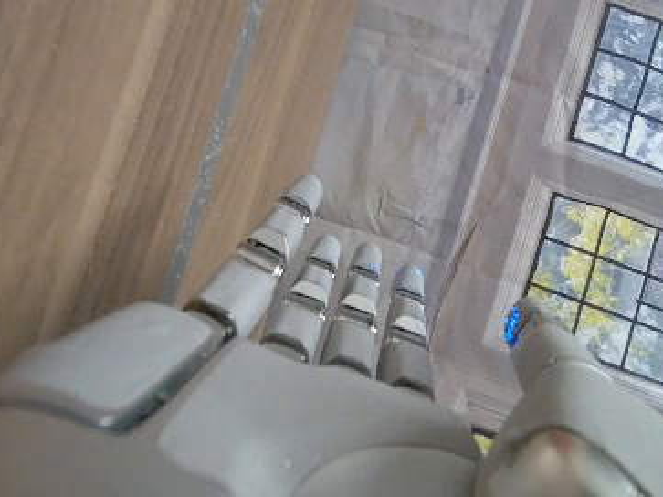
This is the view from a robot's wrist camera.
- distance camera the point at (190,253)
Answer in metres. Answer in JSON.
- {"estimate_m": 0.259}
- Estimate the camera's range to the point at (625,229). Answer in metres. Answer in JSON.
- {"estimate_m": 0.455}
- Need depth of the point at (75,236) from the camera. Answer in metres. Answer in JSON.
- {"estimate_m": 0.166}
- How far does the camera sit from the point at (30,134)? Answer in metres. Answer in JSON.
- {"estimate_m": 0.137}
- From the camera's point of view, is the point at (508,280) or the point at (150,227) farther away? Answer in JSON.
- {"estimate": "point at (508,280)"}
- How far is the point at (508,280) from the point at (30,134)? Answer in metres. Answer in JSON.
- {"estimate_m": 0.450}
